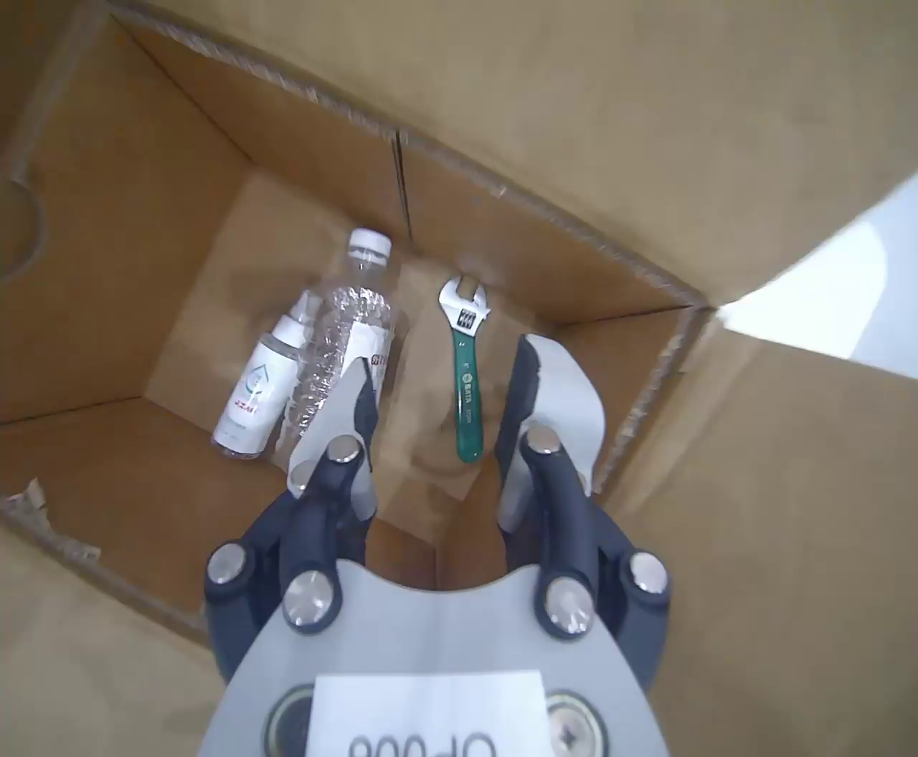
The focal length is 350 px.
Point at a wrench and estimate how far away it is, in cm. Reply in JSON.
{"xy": [465, 373], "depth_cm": 28.3}
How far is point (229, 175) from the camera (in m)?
0.247
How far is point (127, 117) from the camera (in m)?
0.160
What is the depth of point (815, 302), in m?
0.296
